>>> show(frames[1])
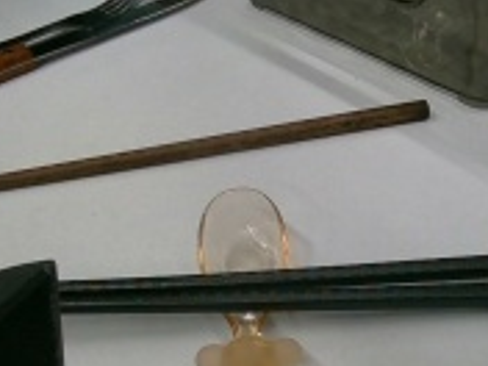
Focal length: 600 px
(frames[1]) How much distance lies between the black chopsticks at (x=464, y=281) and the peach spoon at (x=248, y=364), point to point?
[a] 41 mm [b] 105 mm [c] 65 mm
c
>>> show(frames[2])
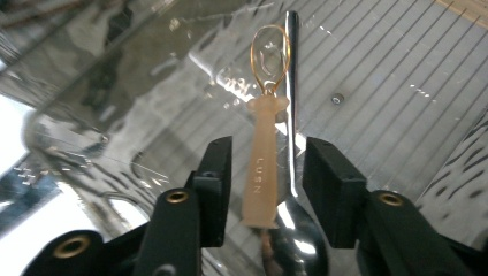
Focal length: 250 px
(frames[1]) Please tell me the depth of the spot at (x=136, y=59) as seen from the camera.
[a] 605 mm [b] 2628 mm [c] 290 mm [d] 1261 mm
c
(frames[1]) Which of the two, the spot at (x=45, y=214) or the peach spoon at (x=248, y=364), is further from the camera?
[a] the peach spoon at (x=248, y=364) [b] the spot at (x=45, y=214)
b
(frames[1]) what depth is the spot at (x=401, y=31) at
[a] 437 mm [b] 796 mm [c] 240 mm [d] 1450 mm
c
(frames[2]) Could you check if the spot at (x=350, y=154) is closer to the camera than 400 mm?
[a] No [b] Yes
b
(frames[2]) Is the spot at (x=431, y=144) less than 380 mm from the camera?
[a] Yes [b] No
a
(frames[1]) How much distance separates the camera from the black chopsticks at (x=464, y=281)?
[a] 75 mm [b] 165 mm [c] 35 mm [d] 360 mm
b
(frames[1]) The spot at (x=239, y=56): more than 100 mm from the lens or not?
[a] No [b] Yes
b
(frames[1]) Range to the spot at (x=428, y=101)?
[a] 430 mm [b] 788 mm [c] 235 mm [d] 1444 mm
c
